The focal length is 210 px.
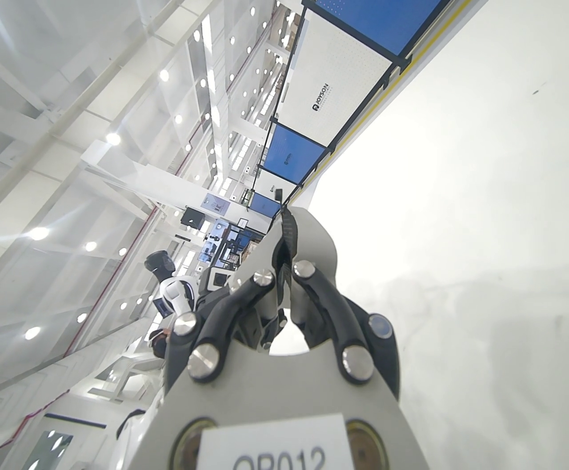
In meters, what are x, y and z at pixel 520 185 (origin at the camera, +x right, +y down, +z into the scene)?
(0.171, -0.028, 0.148)

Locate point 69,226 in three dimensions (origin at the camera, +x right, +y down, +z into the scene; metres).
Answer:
(-4.304, 0.051, 3.859)

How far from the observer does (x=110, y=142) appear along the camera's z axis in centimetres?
382.4

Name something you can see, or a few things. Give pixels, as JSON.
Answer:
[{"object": "zip tie", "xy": [278, 195]}]

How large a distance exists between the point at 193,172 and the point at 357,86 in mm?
5460

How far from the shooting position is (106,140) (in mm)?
3682

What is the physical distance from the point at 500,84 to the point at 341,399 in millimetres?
303

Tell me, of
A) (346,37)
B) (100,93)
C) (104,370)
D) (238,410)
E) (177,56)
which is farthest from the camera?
(104,370)

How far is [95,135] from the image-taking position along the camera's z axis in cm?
357.5

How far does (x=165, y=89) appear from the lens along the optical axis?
4544mm

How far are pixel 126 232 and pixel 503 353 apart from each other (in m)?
6.917

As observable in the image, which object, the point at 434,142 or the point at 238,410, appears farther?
the point at 434,142

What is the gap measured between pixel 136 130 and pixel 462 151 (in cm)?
577.7

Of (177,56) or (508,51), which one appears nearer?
(508,51)

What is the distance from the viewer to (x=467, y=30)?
276 millimetres

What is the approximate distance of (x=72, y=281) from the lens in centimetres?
428.6

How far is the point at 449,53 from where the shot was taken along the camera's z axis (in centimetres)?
29.5

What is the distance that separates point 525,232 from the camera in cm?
13.4
